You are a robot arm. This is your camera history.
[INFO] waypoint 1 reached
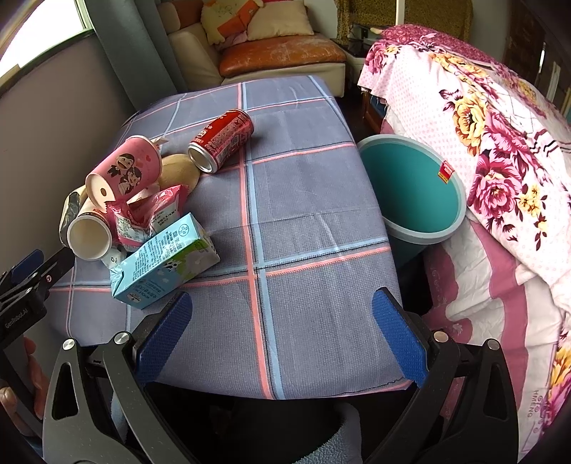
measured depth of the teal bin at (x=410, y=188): 44.1 centimetres
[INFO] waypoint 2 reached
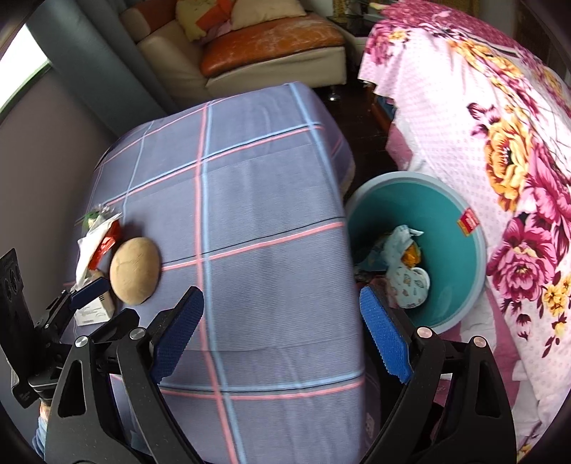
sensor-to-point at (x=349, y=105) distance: 100.1 centimetres
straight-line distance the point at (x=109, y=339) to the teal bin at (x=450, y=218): 44.8 centimetres
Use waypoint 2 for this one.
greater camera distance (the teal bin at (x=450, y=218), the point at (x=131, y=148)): The point at (x=131, y=148)
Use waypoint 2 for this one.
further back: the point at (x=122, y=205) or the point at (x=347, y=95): The point at (x=347, y=95)
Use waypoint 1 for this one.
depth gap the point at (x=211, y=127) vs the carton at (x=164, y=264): 8.4 centimetres
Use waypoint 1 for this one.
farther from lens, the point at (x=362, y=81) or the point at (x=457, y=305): The point at (x=362, y=81)
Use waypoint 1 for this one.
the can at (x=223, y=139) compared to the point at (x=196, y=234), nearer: The point at (x=196, y=234)
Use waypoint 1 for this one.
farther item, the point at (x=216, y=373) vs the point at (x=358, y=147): The point at (x=358, y=147)
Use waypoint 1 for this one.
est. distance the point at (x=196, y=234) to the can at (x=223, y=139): 15.0 centimetres
